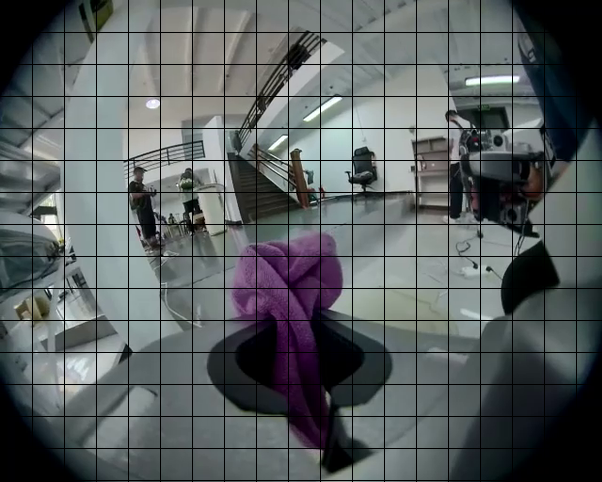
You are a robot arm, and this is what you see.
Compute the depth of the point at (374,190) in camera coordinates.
approx. 2.89 meters

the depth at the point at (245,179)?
approx. 3.79 meters

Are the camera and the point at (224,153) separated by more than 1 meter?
yes

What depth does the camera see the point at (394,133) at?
approx. 2.06 meters

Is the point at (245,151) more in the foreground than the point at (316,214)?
no

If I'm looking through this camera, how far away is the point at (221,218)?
approx. 2.04 meters

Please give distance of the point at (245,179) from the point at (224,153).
approx. 1.82 meters

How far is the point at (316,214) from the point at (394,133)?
approx. 2.33 meters

